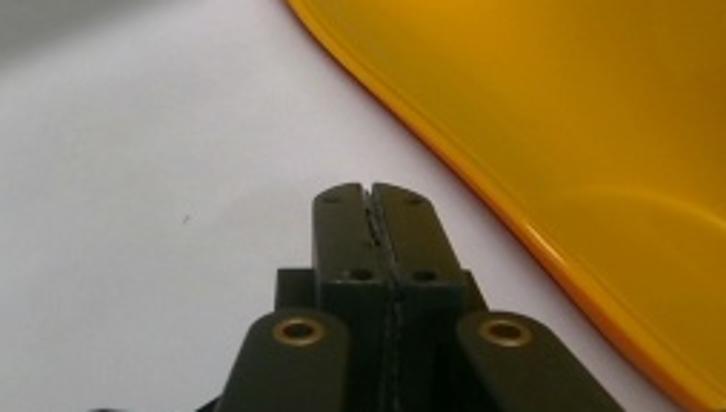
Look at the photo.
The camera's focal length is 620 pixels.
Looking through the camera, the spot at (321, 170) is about 145 millimetres away.
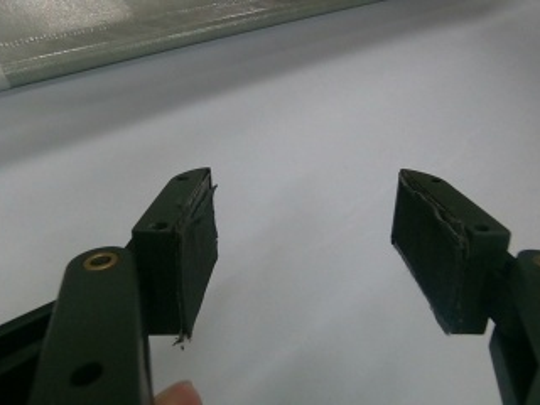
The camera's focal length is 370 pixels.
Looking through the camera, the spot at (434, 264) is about 86 millimetres away.
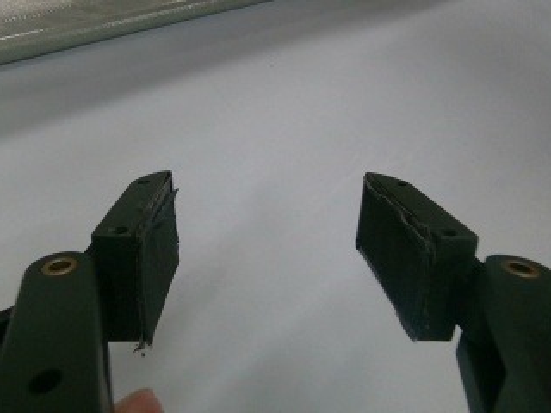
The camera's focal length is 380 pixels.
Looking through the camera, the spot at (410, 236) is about 83 millimetres away.
